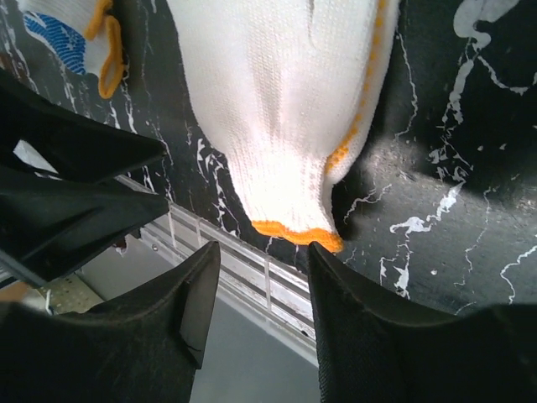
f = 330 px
Prompt: Give me the side offset to the glove located at [77, 29], measured from the fingertips.
Response: Maybe 161 millimeters left.

Prompt: Still short of the glove located at [77, 29] after the jaws advance 340 millimeters straight ahead?
Response: nope

